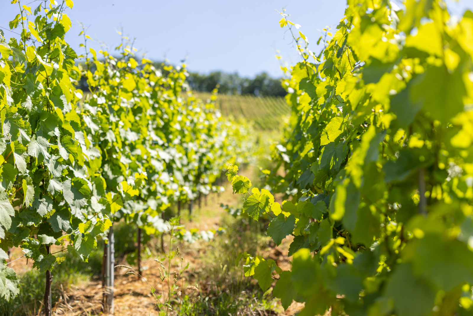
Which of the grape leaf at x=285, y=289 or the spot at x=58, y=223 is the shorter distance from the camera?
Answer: The grape leaf at x=285, y=289 sits closer.
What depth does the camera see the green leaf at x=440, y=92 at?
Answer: The depth is 60.6 centimetres.
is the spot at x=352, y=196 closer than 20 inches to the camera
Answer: No.
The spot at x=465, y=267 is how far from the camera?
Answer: It's about 58.6 centimetres away.
